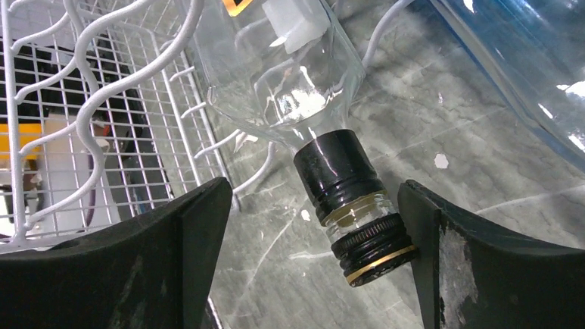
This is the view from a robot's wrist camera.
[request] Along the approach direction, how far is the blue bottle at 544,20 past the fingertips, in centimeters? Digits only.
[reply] 4.3
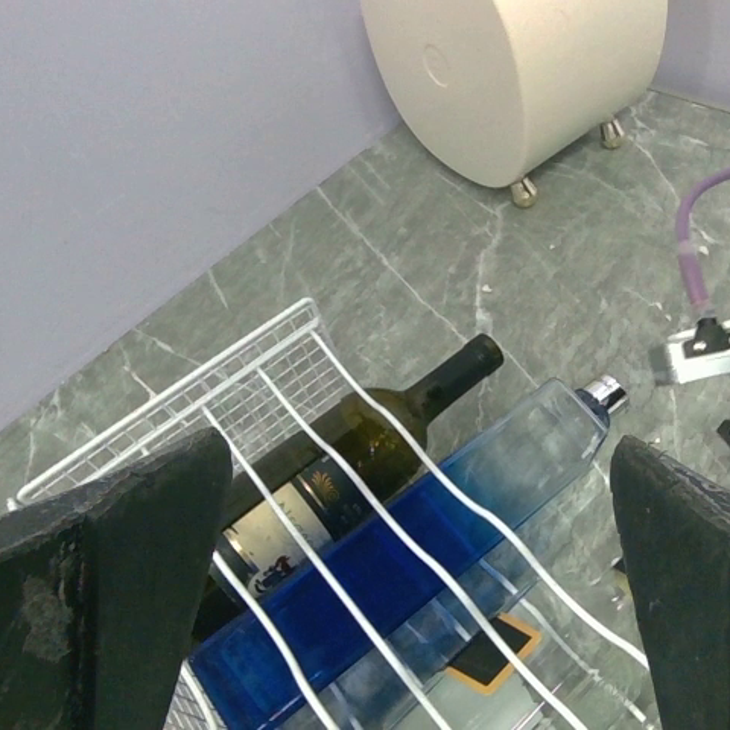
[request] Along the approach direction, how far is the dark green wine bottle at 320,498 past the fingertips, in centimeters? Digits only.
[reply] 11.4
